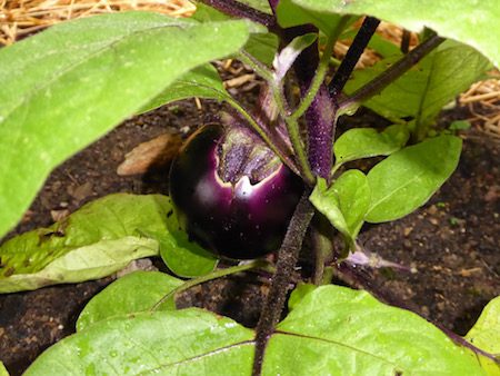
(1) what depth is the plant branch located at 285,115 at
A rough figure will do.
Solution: 70 centimetres
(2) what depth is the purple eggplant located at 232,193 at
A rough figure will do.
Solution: 80 centimetres
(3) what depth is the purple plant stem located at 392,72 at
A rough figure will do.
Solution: 75 centimetres
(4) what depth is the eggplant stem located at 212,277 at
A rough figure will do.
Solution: 85 centimetres
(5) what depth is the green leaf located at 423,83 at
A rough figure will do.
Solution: 94 centimetres
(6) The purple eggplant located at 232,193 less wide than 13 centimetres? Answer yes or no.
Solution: yes
